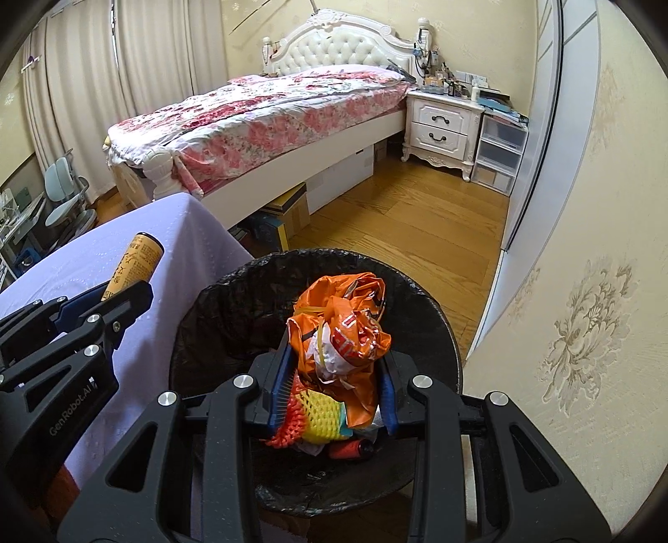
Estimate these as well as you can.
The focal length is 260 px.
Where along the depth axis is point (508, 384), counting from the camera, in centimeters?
I'd estimate 25.4 cm.
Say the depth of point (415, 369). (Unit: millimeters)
I'd say 84 mm.
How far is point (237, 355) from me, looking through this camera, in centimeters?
29.2 cm.
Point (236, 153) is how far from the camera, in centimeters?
Roughly 75.7 cm from the viewpoint.
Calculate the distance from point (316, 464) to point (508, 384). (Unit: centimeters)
Looks like 25.8 cm.
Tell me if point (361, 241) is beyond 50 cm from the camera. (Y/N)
Y
